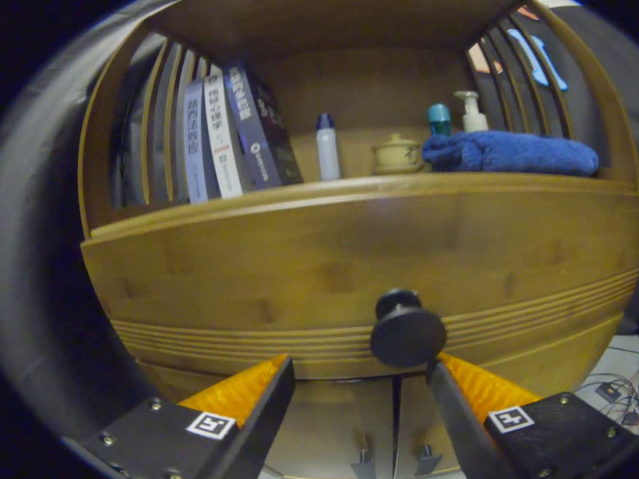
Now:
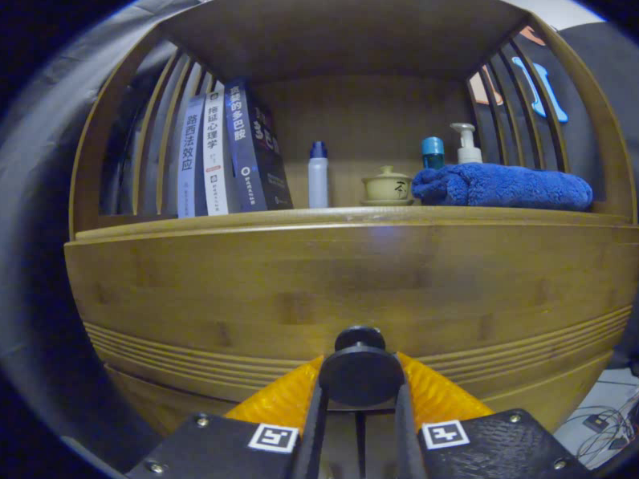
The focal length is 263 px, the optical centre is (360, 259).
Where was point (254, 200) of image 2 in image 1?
[267, 176]
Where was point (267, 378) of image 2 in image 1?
[311, 349]
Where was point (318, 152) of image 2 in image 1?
[324, 124]
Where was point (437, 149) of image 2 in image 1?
[443, 116]
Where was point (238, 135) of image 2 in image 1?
[243, 114]
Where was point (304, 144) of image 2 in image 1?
[308, 117]
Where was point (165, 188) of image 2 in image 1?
[174, 174]
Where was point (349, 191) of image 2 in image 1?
[358, 159]
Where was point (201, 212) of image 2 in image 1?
[213, 193]
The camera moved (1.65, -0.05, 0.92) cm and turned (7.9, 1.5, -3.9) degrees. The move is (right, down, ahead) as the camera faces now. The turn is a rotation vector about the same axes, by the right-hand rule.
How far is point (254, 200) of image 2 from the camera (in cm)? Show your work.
Same point in image 1: (267, 176)
Lens distortion: too large to triangulate
Estimated depth ≈ 32.5 cm
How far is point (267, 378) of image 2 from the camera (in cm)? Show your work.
Same point in image 1: (311, 349)
Lens distortion: too large to triangulate
Estimated depth ≈ 14.0 cm
